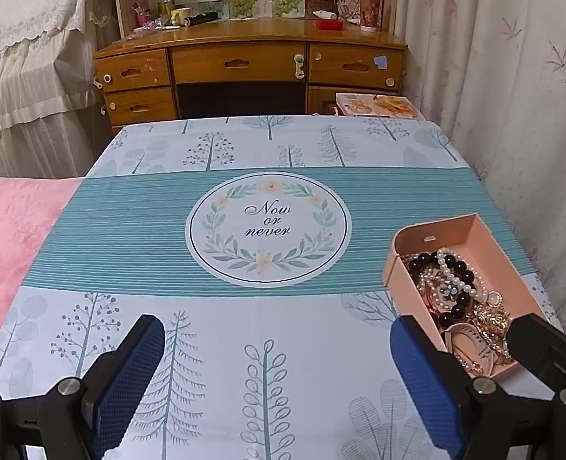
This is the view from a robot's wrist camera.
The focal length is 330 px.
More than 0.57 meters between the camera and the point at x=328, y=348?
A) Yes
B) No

B

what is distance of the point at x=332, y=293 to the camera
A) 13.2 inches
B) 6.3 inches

A

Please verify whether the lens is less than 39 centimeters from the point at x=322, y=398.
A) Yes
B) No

A

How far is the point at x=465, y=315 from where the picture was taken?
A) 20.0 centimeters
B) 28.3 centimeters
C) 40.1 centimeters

B

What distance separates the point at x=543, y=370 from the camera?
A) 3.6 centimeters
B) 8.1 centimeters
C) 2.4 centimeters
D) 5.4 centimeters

B

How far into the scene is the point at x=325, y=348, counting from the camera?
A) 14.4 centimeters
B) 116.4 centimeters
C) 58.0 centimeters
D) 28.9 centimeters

D

